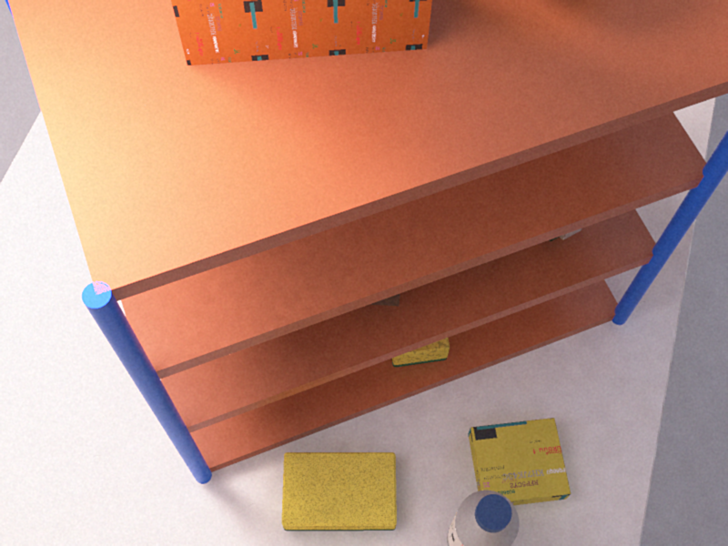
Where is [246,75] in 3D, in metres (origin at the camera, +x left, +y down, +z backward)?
(0.077, -0.129, -0.612)

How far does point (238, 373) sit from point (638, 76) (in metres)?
0.414

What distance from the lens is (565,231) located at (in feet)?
2.414

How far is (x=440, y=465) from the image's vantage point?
0.940 m

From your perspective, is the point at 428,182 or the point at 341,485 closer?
the point at 428,182

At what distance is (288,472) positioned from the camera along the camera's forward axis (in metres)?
0.907

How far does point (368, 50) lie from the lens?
2.027 ft

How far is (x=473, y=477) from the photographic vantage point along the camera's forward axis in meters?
0.935

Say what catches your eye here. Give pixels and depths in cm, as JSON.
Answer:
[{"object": "box", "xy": [520, 460], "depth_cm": 91.7}, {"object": "sponge", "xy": [339, 491], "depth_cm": 90.0}]

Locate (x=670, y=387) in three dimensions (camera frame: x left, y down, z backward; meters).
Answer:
(-0.605, 0.225, -1.845)

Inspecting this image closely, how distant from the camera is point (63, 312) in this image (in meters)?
1.008

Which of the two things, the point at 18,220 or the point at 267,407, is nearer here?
the point at 267,407

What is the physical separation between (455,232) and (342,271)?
0.093 m

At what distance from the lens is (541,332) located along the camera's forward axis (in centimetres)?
98.7

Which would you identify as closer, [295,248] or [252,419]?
[295,248]

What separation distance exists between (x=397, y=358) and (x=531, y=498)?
0.617ft

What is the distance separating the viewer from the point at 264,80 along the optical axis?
2.004 ft

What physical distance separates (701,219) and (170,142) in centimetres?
165.6
